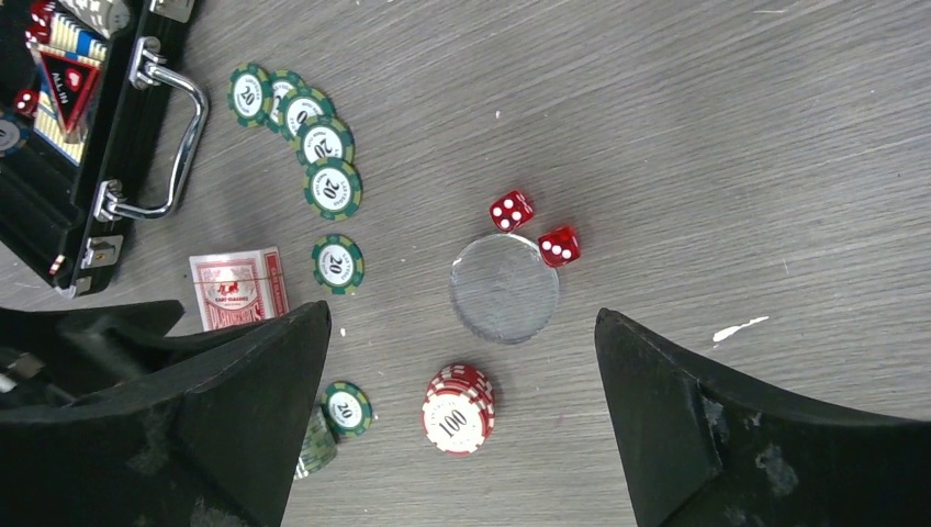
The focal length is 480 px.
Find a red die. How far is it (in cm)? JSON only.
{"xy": [512, 209], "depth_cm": 24.8}
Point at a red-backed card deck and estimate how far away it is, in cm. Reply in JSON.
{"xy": [237, 277], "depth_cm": 32.0}
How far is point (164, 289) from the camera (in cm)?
37.5
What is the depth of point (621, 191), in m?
0.243
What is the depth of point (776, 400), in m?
0.077
